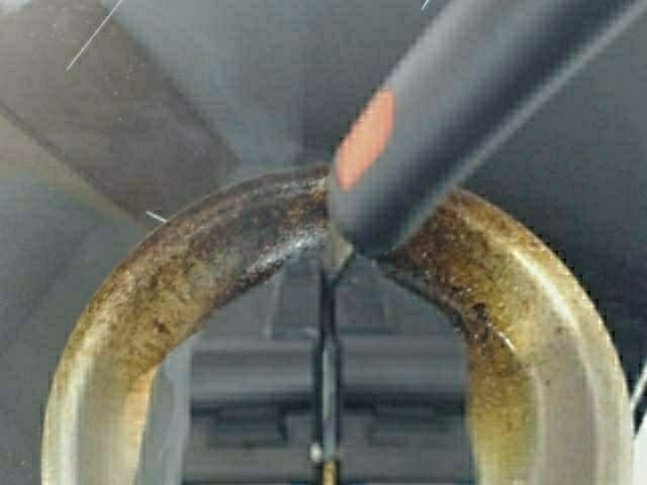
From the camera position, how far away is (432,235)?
0.817 ft

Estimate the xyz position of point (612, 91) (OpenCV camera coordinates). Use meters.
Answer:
(0.112, -0.058, 0.276)

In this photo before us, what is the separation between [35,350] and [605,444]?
268mm

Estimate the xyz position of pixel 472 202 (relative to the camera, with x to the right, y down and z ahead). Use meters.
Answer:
(0.045, -0.009, 0.239)

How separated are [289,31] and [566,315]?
22.6 cm

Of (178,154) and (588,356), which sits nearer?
(588,356)

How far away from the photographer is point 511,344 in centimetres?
22.8

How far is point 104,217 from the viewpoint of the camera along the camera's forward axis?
13.62 inches

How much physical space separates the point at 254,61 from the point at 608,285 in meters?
0.219

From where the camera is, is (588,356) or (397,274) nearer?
(588,356)

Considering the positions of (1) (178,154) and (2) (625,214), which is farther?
(1) (178,154)

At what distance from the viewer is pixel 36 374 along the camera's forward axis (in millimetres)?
317

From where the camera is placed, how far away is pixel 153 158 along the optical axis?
35.6 centimetres

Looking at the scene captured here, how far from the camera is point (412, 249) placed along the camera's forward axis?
0.846ft

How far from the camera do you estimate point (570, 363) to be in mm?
202

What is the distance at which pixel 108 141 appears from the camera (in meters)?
0.371

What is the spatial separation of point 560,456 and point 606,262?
8.4cm
